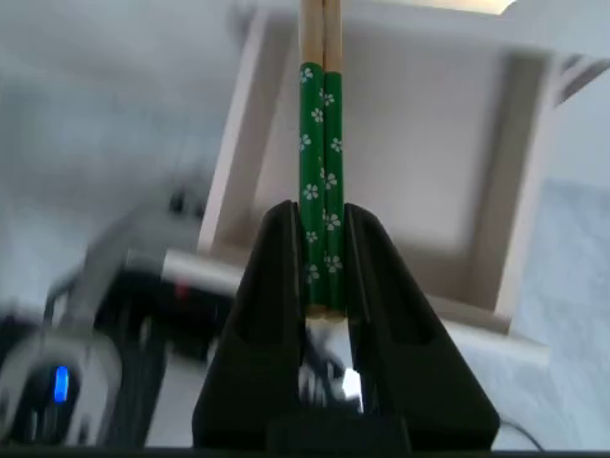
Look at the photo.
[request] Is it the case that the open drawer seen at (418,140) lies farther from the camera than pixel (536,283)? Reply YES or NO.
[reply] NO
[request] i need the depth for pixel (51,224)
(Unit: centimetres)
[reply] Roughly 103.7 cm
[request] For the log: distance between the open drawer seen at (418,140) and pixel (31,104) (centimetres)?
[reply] Roughly 100.1 cm
